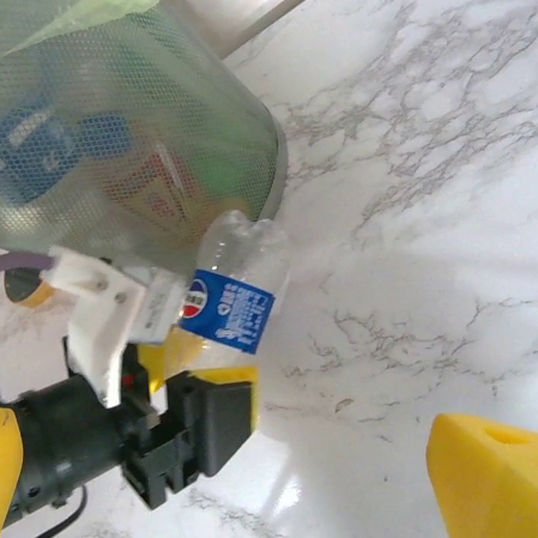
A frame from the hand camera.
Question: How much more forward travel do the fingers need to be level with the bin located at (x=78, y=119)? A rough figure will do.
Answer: 201 millimetres.

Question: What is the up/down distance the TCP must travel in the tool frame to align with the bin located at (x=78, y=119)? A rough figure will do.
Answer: Up 31 millimetres.

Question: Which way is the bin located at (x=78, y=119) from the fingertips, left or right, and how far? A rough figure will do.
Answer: Left 83 millimetres.

